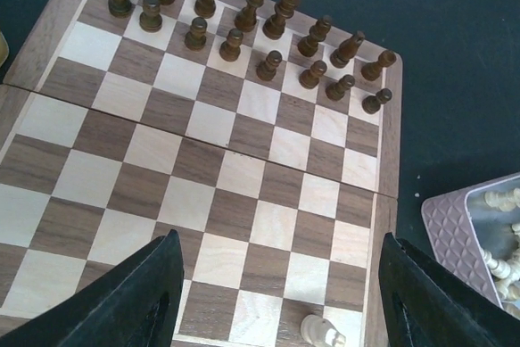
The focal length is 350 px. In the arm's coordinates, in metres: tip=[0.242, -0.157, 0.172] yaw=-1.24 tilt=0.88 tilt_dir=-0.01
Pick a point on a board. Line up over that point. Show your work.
Board: pixel (173, 117)
Where the gripper would land: (198, 263)
Error right in the image ≈ -0.027 m
Error up in the image ≈ 0.095 m
Image right, in the arm's axes = (cos(yaw), sin(yaw)) = (cos(-1.24), sin(-1.24)) = (0.325, -0.946)
Image up, in the arm's axes = (-sin(yaw), cos(yaw)) = (0.946, 0.325)
Move = error right * image right + error up * image up = -0.027 * (0.325, -0.946) + 0.095 * (0.946, 0.325) = (0.081, 0.056) m
Target = tip + move = (0.242, -0.157) + (0.081, 0.056) = (0.323, -0.101) m
Distance to move = sqrt(0.081^2 + 0.056^2) = 0.098 m
Already lined up (within 0.02 m)? 0.098 >= 0.02, so no
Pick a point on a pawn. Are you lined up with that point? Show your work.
Pawn: pixel (151, 19)
Where the gripper would land: (198, 263)
Error right in the image ≈ -0.051 m
Error up in the image ≈ 0.161 m
Image right, in the arm's axes = (cos(yaw), sin(yaw)) = (cos(-1.24), sin(-1.24)) = (0.325, -0.946)
Image up, in the arm's axes = (-sin(yaw), cos(yaw)) = (0.946, 0.325)
Move = error right * image right + error up * image up = -0.051 * (0.325, -0.946) + 0.161 * (0.946, 0.325) = (0.136, 0.101) m
Target = tip + move = (0.242, -0.157) + (0.136, 0.101) = (0.378, -0.056) m
Distance to move = sqrt(0.136^2 + 0.101^2) = 0.169 m
Lined up (within 0.02 m)? 0.169 >= 0.02, so no
